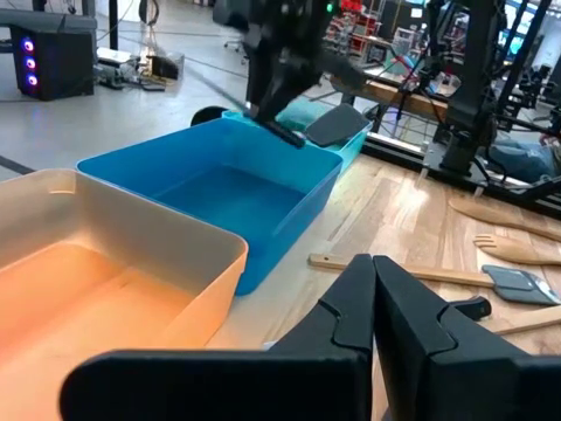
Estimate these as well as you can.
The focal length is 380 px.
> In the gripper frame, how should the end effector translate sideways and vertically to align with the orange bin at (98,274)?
left: 8.1 inches, down: 3.8 inches
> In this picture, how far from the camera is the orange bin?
12.1 inches
